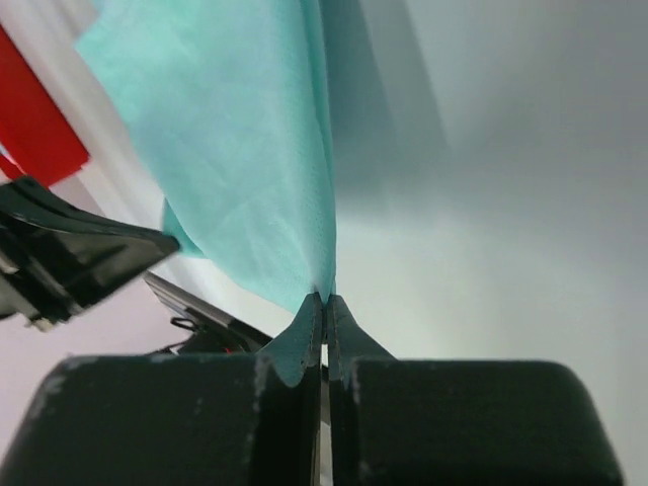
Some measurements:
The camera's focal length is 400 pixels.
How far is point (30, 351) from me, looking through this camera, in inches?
28.7 in
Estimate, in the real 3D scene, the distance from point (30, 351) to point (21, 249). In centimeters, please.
61.6 cm
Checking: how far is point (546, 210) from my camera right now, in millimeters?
154 mm
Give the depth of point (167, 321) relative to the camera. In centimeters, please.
90.9 cm
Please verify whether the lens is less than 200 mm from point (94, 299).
No
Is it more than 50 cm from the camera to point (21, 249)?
No
